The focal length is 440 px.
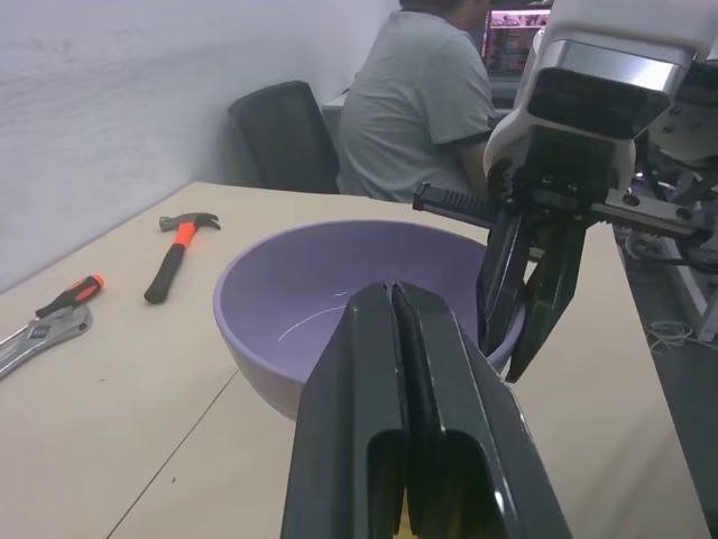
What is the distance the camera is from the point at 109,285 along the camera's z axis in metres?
0.558

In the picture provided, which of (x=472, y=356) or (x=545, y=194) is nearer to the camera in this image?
(x=472, y=356)

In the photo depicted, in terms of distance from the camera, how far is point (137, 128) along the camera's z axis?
0.727 m

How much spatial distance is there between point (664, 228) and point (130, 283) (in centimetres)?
56.6

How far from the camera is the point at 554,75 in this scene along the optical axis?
129 millimetres

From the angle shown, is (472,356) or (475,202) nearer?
(472,356)

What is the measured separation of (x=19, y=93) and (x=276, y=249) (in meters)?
0.554

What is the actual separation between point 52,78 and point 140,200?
0.216m

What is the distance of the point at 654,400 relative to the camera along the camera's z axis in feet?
1.189

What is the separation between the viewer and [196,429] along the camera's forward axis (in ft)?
1.177

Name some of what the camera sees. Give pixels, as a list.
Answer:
- dark chair (285, 135)

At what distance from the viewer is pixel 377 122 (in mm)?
1008

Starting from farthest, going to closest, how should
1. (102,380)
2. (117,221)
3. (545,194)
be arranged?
(117,221), (102,380), (545,194)

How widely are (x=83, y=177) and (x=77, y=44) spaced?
0.611 ft

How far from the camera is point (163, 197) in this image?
796mm

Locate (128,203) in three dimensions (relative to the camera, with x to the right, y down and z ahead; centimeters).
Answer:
(-37.7, -10.9, 72.1)

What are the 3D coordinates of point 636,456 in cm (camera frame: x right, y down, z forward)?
(20.4, 13.7, 32.0)

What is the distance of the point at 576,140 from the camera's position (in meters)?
0.160
